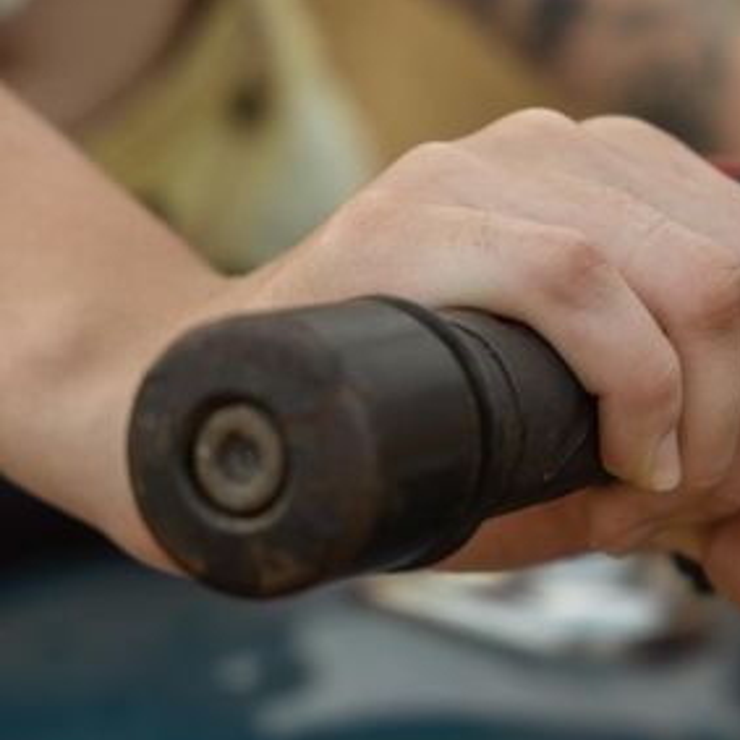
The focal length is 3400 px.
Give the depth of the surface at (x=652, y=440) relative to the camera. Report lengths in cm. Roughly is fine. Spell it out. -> forty-nine centimetres
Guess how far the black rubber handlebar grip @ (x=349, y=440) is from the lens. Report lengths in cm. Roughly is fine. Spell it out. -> forty-three centimetres
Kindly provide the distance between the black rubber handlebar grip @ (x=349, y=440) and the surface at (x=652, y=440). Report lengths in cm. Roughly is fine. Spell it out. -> seven centimetres
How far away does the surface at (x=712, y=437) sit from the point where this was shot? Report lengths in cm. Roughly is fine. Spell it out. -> fifty centimetres
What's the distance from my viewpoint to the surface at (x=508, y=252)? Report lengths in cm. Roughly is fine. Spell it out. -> forty-seven centimetres
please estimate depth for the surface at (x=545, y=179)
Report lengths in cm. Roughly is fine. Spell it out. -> fifty centimetres
